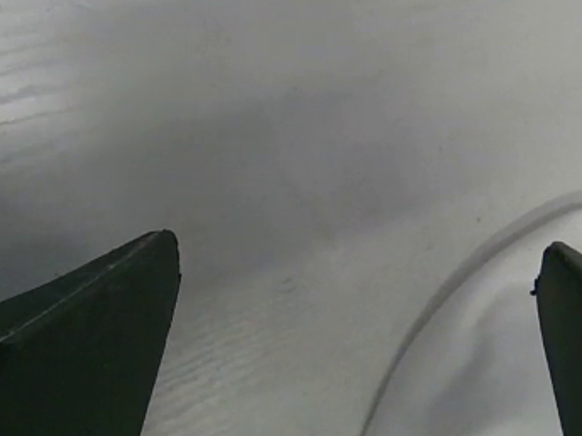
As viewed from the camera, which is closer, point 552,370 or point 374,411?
point 552,370

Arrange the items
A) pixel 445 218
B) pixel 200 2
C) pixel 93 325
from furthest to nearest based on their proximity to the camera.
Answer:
1. pixel 445 218
2. pixel 200 2
3. pixel 93 325

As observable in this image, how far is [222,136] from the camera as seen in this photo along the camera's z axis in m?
0.189

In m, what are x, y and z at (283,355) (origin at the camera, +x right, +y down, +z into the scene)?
(-0.002, 0.041, 0.205)

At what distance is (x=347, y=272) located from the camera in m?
0.205

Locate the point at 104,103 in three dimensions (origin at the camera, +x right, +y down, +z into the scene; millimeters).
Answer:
(-48, -30, 180)

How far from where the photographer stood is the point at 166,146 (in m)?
0.186

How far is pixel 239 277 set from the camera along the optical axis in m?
0.197

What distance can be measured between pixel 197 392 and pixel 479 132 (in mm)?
117

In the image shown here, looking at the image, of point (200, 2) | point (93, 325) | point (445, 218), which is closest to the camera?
point (93, 325)

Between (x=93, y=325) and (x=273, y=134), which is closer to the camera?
(x=93, y=325)

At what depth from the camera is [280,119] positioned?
19.2 cm

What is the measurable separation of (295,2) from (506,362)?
137mm

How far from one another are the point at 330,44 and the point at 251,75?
0.082 feet

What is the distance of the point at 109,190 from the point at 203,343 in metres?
0.051

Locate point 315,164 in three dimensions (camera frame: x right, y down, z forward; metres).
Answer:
(0.008, -0.016, 0.196)

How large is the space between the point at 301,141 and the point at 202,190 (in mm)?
32

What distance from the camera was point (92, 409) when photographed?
0.114m

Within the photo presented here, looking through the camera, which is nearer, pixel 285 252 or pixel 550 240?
pixel 285 252

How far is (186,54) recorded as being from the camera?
183 mm

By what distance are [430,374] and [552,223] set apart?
6.5 centimetres

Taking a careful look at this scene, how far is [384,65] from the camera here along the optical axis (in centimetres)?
19.6

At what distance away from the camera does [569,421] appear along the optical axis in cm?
11.9
